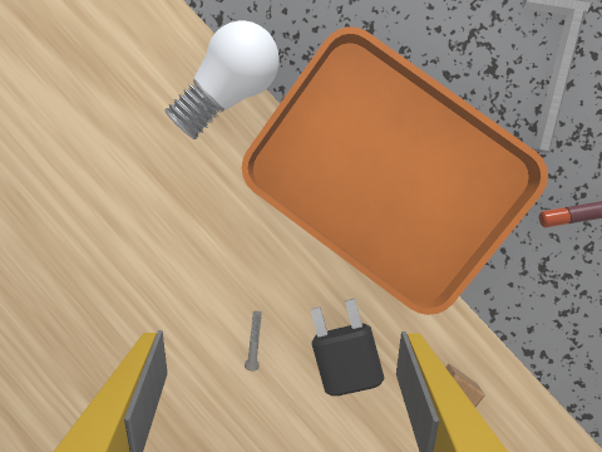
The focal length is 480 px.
Comparing how far the hex key located at (561, 63) and the surface at (1, 192) are from the camera, the nearer is the hex key located at (561, 63).
The actual distance between the plug located at (346, 354) and the hex key located at (561, 63) is close to 208mm.
Relative to the camera, the plug located at (346, 354) sits at a depth of 291mm.
Looking through the camera, the surface at (116, 52) is about 313mm away.
The distance between the lens and the tray located at (393, 171) is 299mm.
The distance from the bolt located at (253, 343) to the bulb located at (226, 75) is 165mm.
